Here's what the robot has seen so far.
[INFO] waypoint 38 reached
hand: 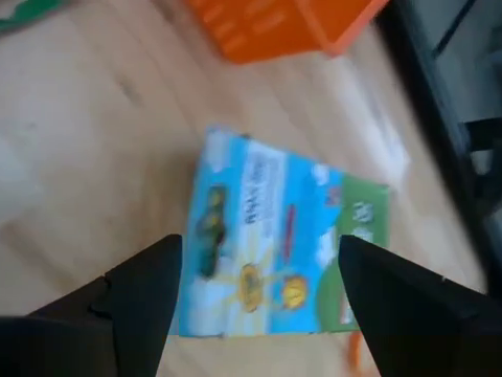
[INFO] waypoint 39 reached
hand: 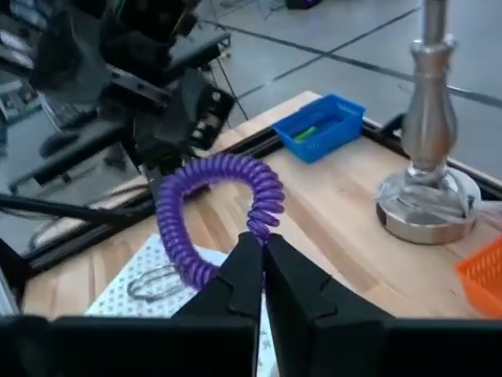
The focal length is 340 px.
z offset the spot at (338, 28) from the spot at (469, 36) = 103.5 cm
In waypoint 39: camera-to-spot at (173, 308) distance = 33.1 cm
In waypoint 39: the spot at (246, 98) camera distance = 308.1 cm
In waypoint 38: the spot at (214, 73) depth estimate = 15.1 cm
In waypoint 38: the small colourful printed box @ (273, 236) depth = 13.3 cm
